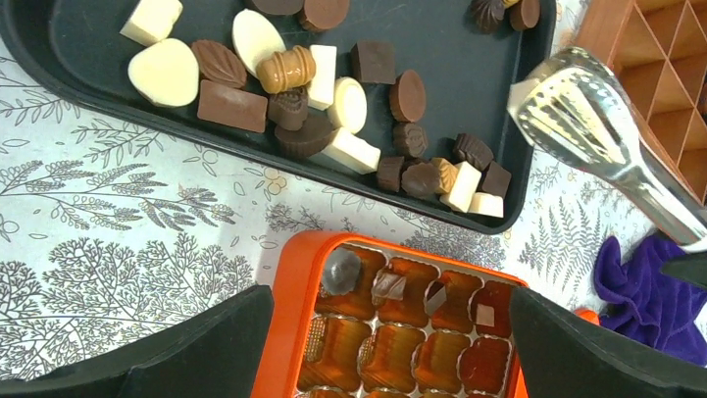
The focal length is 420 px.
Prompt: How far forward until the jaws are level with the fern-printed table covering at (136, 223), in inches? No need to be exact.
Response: approx. 3 in

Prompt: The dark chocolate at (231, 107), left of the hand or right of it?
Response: left

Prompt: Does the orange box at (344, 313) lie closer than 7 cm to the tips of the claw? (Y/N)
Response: N

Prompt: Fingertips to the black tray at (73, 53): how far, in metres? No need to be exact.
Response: approx. 0.20 m

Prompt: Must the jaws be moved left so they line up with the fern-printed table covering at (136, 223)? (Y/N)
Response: Y

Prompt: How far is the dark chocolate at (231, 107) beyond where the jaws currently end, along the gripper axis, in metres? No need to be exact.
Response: approx. 0.12 m

